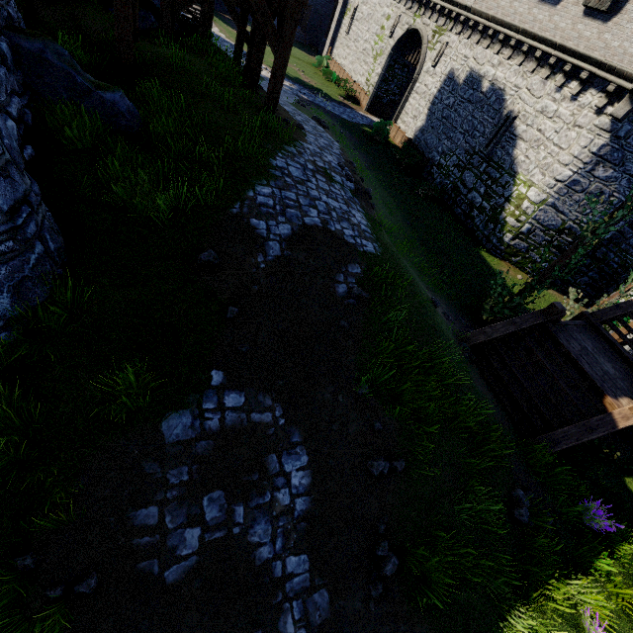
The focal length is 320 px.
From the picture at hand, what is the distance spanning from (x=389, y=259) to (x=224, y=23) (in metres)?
36.6

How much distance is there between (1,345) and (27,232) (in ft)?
4.68

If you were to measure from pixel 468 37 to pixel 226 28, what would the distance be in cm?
2252

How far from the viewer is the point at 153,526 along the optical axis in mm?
4000

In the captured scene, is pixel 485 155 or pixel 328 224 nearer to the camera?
pixel 328 224

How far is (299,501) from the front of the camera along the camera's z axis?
15.5 feet

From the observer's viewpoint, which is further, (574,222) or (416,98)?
(416,98)

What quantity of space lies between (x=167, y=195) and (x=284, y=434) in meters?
4.65

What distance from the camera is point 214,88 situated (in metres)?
8.88

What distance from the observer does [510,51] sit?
17016 millimetres

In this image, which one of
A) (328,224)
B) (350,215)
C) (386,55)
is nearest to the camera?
(328,224)

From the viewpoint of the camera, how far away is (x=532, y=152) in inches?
633

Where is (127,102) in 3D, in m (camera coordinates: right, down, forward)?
(-3.75, -4.24, 6.27)

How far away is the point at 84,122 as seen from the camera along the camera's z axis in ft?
19.2

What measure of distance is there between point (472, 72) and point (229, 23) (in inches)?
1035

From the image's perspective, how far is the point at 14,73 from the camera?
16.5 ft

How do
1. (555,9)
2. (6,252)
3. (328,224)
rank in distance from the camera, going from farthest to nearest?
(555,9), (328,224), (6,252)

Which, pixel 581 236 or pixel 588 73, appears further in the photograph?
pixel 588 73

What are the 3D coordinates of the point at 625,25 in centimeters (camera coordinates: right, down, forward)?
(1225, -1155, 1255)

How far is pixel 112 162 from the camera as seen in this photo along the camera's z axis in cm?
593

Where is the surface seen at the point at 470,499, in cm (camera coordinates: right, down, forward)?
(263, 313, 540)

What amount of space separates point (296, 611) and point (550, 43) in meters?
23.0

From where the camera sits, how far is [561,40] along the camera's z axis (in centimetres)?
1455
